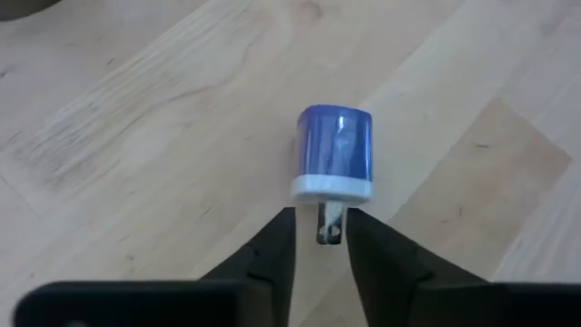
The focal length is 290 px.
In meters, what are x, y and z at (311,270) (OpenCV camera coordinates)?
(0.008, 0.043, 0.122)

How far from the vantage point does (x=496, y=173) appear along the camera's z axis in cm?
13.9

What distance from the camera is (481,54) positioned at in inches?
6.09

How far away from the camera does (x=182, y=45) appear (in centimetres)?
14.3

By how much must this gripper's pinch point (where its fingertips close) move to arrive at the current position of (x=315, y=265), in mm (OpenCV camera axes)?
(-1, 22, 13)

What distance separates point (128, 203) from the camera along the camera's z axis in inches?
4.82

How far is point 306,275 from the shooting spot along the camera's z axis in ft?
0.397

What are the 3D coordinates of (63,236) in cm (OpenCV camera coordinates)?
(-9.3, 2.8, 11.7)

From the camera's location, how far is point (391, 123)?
0.141m

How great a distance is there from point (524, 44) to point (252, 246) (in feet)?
0.597

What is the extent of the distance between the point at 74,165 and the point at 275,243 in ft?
0.340

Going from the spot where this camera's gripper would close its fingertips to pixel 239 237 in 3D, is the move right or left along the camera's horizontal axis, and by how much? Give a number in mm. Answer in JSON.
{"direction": "left", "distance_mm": 33}

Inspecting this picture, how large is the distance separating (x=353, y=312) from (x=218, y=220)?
67mm

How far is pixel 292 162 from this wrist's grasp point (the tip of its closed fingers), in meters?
0.033

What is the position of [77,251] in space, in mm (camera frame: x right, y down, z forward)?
(-86, 34, 117)

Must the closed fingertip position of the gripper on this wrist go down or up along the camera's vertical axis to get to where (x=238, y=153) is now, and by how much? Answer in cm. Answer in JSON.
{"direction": "up", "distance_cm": 2.5}

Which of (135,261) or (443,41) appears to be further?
(443,41)

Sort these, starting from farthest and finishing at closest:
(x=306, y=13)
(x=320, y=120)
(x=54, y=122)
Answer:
(x=306, y=13) > (x=54, y=122) > (x=320, y=120)

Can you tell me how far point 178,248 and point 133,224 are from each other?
21mm

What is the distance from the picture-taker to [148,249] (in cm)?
11.9

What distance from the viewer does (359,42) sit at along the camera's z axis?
15.1 centimetres

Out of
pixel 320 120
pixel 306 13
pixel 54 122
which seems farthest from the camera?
pixel 306 13

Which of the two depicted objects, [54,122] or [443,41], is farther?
[443,41]

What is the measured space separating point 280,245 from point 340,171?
0.039 m

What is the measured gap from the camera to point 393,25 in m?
0.155

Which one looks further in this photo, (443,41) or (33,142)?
(443,41)

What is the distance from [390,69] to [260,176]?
0.281 feet
